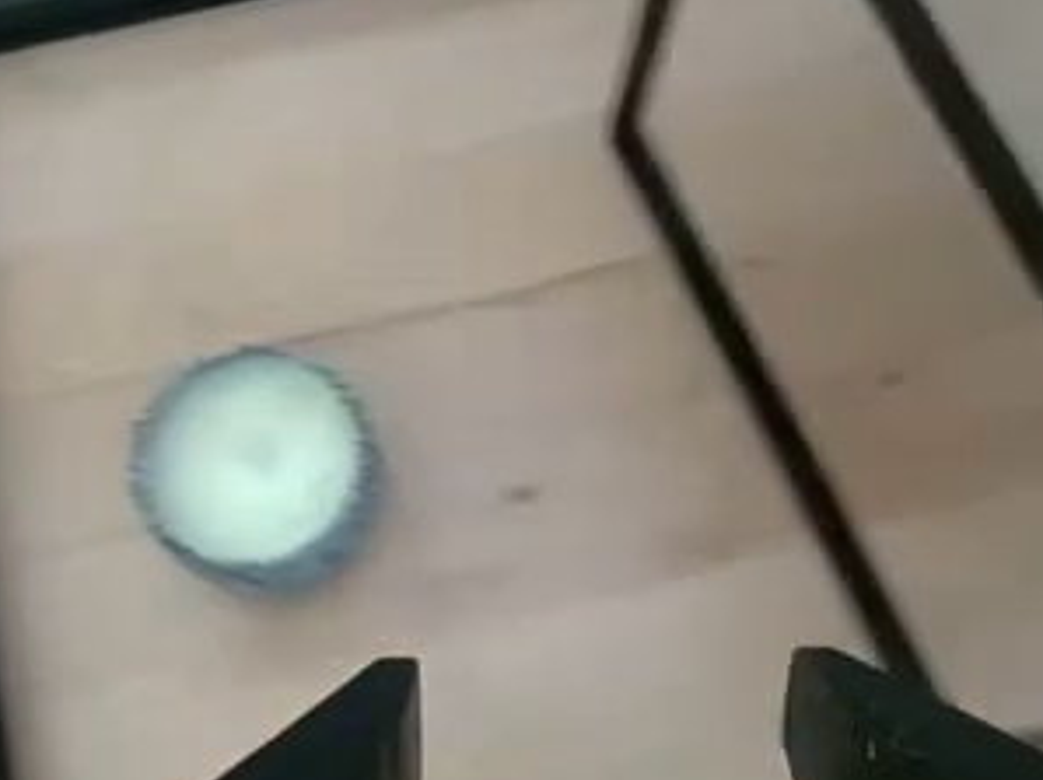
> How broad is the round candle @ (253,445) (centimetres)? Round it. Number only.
6
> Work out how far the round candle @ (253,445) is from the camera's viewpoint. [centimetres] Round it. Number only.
29
